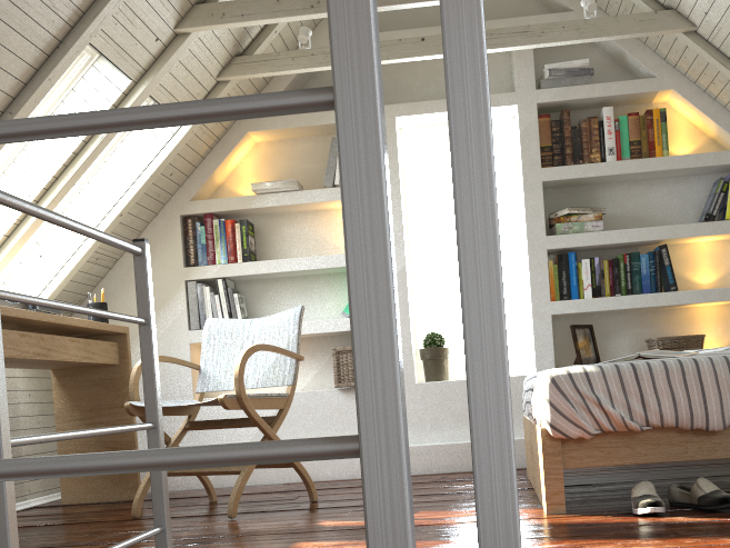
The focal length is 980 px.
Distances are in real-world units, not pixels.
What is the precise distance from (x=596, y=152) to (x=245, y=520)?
2.62 m

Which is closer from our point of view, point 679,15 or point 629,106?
point 679,15

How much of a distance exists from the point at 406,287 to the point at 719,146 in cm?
172

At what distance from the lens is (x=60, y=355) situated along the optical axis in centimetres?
391

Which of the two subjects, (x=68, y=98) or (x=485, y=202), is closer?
(x=485, y=202)

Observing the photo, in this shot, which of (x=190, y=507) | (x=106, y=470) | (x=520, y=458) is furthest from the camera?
(x=520, y=458)

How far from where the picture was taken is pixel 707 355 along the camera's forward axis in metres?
3.10

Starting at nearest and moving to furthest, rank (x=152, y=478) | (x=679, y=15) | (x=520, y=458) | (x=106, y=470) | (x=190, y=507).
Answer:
(x=106, y=470) → (x=152, y=478) → (x=190, y=507) → (x=679, y=15) → (x=520, y=458)

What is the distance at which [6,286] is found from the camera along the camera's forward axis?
4633 millimetres

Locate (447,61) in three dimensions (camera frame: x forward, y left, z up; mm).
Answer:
(764, -62, 158)

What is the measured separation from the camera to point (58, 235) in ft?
15.2

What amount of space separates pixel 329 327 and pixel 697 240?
1.88 meters

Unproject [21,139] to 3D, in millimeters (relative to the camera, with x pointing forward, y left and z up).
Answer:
(747, 252, 97)

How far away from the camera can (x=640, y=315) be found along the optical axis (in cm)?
494

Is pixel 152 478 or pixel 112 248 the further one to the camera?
pixel 112 248

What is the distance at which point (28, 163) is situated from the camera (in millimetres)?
4001

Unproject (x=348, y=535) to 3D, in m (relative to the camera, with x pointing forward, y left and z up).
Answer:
(2.82, 0.05, -0.77)

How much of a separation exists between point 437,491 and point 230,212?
199cm

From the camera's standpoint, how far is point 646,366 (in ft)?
9.54

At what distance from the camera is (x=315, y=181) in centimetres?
522

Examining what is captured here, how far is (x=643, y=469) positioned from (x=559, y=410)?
144 cm

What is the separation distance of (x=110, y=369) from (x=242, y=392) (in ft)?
4.08

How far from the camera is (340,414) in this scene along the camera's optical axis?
4862 millimetres
